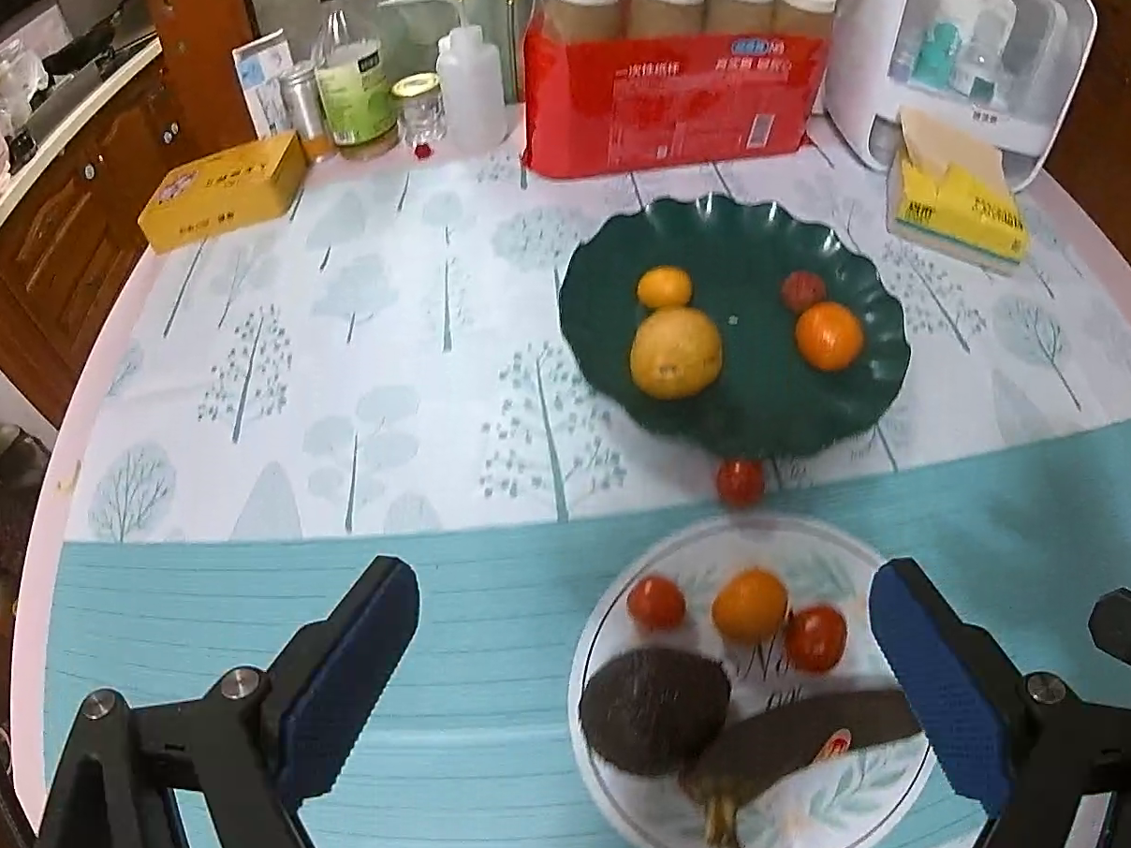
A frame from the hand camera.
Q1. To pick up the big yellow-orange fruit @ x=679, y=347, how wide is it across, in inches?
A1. Best guess: 2.1 inches.

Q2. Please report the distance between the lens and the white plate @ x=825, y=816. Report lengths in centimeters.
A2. I'd estimate 22.3 centimeters.

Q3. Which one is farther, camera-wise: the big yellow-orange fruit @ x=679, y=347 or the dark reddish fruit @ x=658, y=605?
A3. The big yellow-orange fruit is deeper.

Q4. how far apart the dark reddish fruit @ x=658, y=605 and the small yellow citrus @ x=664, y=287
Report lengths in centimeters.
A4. Estimated: 20.5 centimeters.

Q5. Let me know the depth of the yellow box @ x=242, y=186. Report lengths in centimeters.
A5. That's 43.0 centimeters.

